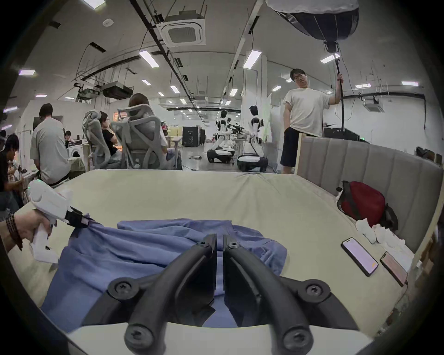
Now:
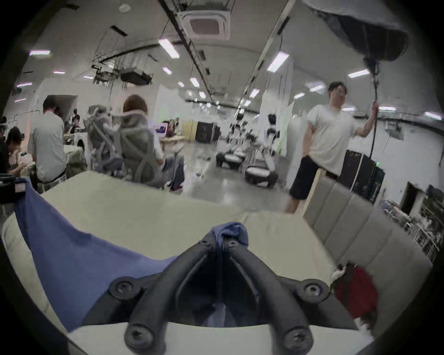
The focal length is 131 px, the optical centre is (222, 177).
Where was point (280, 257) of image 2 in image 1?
[286, 193]
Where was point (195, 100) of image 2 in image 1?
[177, 107]
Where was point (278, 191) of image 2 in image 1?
[270, 174]
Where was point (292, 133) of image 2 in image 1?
[274, 121]
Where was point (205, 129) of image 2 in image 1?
[191, 133]
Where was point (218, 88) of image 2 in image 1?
[198, 93]
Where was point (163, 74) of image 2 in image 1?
[143, 86]
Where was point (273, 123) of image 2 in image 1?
[255, 113]
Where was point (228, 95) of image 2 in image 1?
[208, 98]
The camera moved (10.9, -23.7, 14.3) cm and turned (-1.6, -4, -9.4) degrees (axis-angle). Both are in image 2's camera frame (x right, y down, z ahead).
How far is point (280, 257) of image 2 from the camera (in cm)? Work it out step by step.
Match in image 1: (286, 193)
Lens distortion: too large to triangulate
Depth by eye ≈ 49.1 cm
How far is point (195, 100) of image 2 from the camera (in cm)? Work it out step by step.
Match in image 1: (177, 107)
Lens distortion: too large to triangulate
Depth by eye ≈ 630.4 cm
